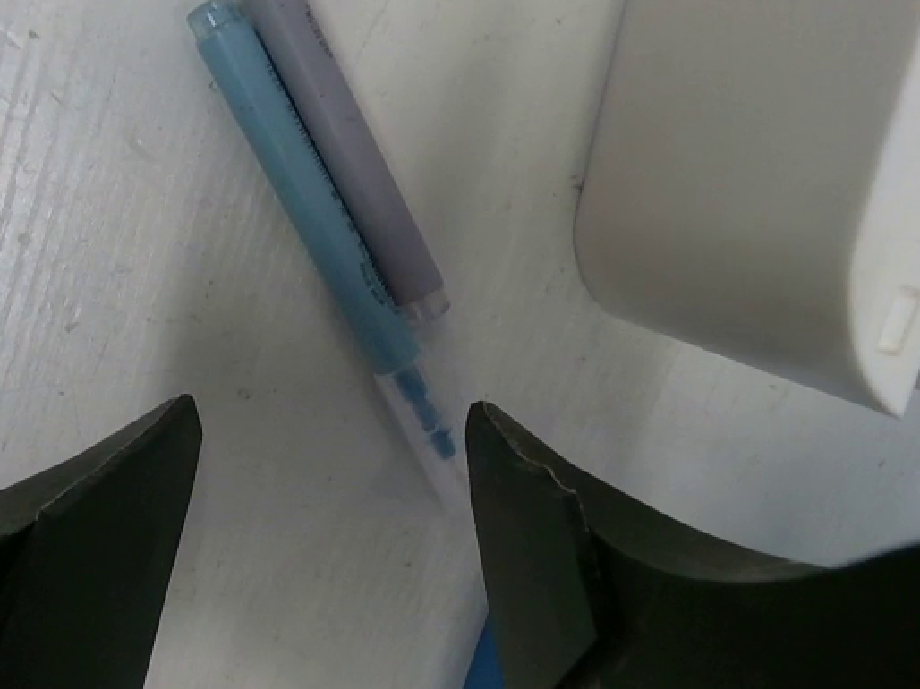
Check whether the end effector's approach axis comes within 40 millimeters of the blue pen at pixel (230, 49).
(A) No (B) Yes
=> (A)
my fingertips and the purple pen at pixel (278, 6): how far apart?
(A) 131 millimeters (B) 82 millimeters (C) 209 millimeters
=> (B)
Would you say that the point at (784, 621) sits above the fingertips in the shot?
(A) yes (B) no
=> (B)
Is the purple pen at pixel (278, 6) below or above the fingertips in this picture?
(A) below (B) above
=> (B)
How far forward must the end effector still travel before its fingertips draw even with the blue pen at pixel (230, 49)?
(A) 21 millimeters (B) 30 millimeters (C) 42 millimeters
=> (C)
